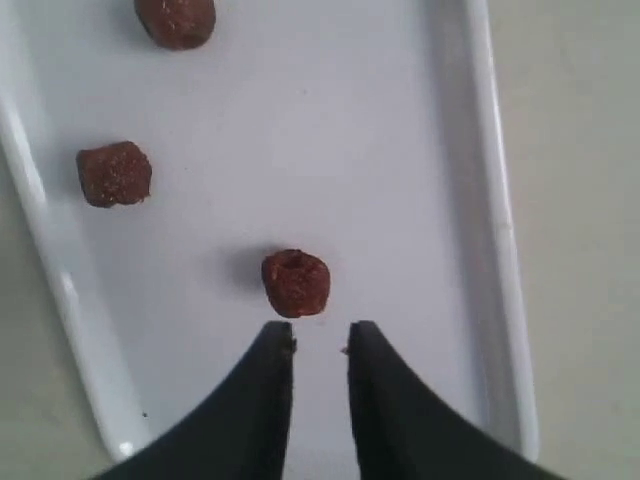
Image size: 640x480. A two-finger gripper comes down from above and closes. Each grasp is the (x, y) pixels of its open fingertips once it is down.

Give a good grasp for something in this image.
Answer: [[64, 158], [189, 165]]

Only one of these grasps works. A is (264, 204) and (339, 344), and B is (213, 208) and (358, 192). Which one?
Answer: A

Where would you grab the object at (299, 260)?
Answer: [[245, 239], [354, 312]]

